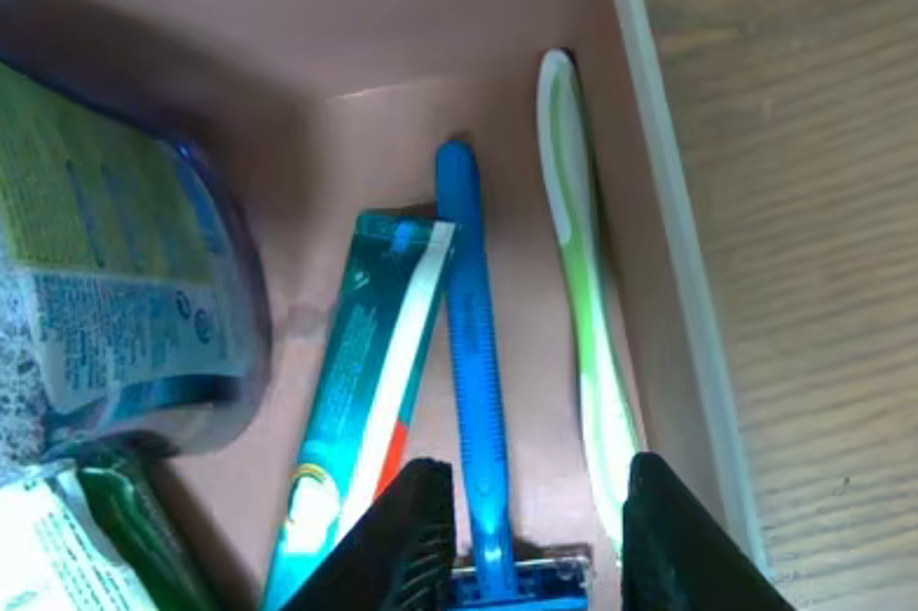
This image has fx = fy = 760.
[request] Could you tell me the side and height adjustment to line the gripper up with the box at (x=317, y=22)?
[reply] left by 40 millimeters, up by 42 millimeters
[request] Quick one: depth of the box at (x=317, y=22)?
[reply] 152 millimeters
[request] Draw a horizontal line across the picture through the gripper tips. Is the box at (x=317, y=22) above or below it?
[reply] above
